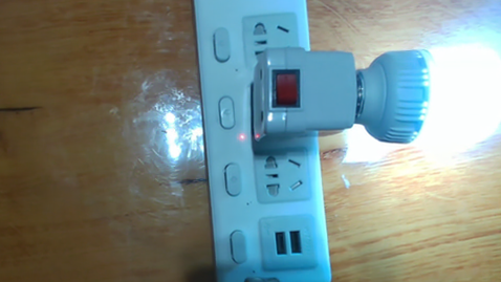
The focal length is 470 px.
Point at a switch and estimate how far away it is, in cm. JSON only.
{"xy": [285, 79], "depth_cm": 23.3}
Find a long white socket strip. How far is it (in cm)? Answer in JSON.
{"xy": [269, 225], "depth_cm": 29.4}
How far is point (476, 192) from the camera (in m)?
0.321
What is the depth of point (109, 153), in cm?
32.9
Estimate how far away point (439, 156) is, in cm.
32.2
